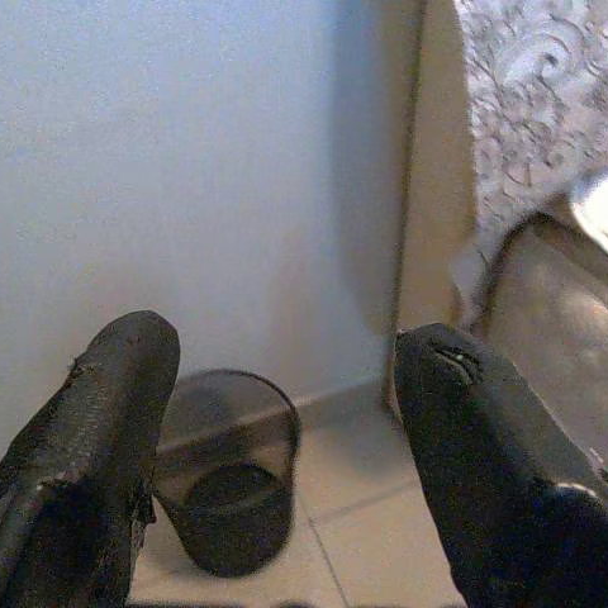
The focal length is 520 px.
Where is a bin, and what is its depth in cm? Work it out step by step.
Location: (229, 469)
Opposite edges: (217, 576), (234, 370)
Size in the image = sqrt((234 - 217)^2 + (576 - 370)^2) = 207 px
Physical size: about 33.0 cm
Distance from the camera = focal length * physical size / size in the image = 520 * 33.0 / 207 = 82.9 cm
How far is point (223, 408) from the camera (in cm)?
90.8
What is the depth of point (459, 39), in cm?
45.5
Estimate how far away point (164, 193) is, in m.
0.672
